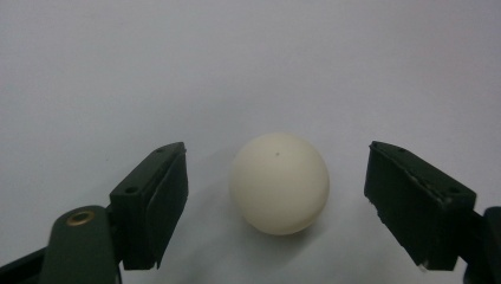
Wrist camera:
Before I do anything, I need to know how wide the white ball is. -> About 1.4 inches
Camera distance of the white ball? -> About 3.3 inches
